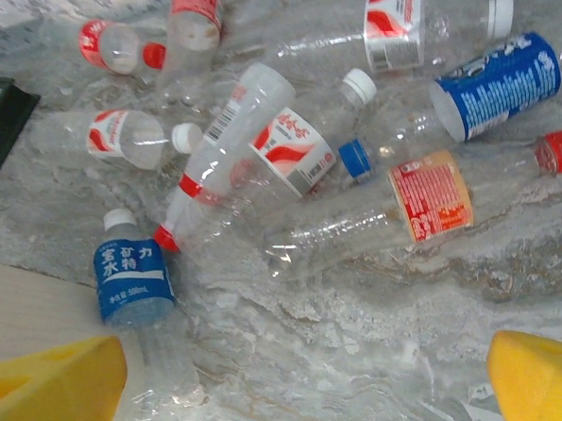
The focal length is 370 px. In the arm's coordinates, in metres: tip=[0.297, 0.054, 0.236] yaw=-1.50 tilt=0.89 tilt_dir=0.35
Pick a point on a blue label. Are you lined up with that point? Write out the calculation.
Blue label: at (130, 269)
Spot straight below the gripper: (400, 362)
Error right in the image ~ -0.223 m
Error up in the image ~ 0.082 m
Image right, in the arm's axes = (cos(yaw), sin(yaw)) = (cos(-1.50), sin(-1.50)) = (0.071, -0.997)
Image up, in the arm's axes = (-sin(yaw), cos(yaw)) = (0.997, 0.071)
Move = error right * image right + error up * image up = -0.223 * (0.071, -0.997) + 0.082 * (0.997, 0.071) = (0.066, 0.228) m
New position = tip + move = (0.297, 0.054) + (0.066, 0.228) = (0.363, 0.282) m
Distance to move = sqrt(0.066**2 + 0.228**2) = 0.237 m
Lined up (within 0.02 m)? 0.237 >= 0.02, so no
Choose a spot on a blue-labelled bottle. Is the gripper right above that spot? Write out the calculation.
Blue-labelled bottle: at (135, 293)
Spot straight below the gripper: (400, 362)
Error right in the image ~ -0.213 m
Error up in the image ~ 0.060 m
Image right, in the arm's axes = (cos(yaw), sin(yaw)) = (cos(-1.50), sin(-1.50)) = (0.071, -0.997)
Image up, in the arm's axes = (-sin(yaw), cos(yaw)) = (0.997, 0.071)
Move = error right * image right + error up * image up = -0.213 * (0.071, -0.997) + 0.060 * (0.997, 0.071) = (0.045, 0.217) m
New position = tip + move = (0.297, 0.054) + (0.045, 0.217) = (0.342, 0.271) m
Distance to move = sqrt(0.045**2 + 0.217**2) = 0.222 m
Lined up (within 0.02 m)? 0.222 >= 0.02, so no
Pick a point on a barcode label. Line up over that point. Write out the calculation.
Barcode label: at (221, 123)
Spot straight below the gripper: (400, 362)
Error right in the image ~ -0.136 m
Error up in the image ~ 0.215 m
Image right, in the arm's axes = (cos(yaw), sin(yaw)) = (cos(-1.50), sin(-1.50)) = (0.071, -0.997)
Image up, in the arm's axes = (-sin(yaw), cos(yaw)) = (0.997, 0.071)
Move = error right * image right + error up * image up = -0.136 * (0.071, -0.997) + 0.215 * (0.997, 0.071) = (0.205, 0.151) m
New position = tip + move = (0.297, 0.054) + (0.205, 0.151) = (0.502, 0.205) m
Distance to move = sqrt(0.205**2 + 0.151**2) = 0.255 m
Lined up to begin with (within 0.02 m)? 0.255 >= 0.02, so no
